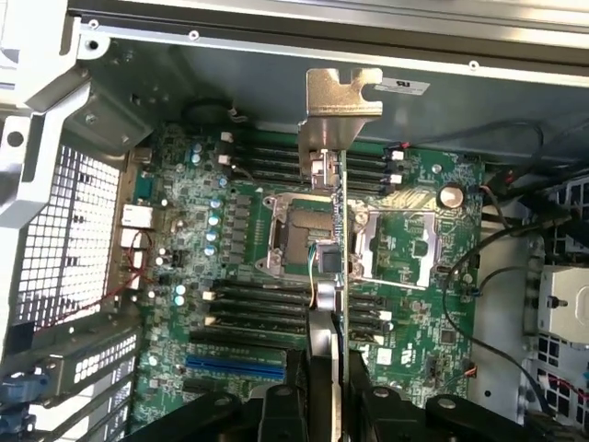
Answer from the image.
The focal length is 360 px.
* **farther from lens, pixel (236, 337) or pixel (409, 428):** Pixel (236, 337)
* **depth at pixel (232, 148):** 317 mm
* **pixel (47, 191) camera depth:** 186 mm
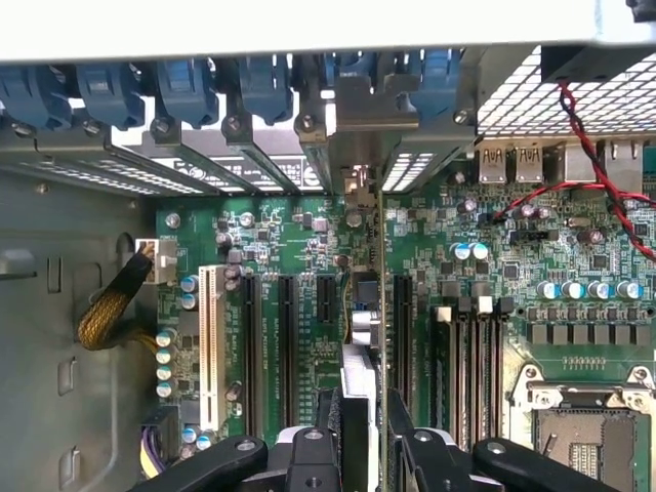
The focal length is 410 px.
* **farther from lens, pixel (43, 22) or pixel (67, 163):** Pixel (67, 163)
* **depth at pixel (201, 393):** 211 mm
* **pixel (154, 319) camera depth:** 225 mm
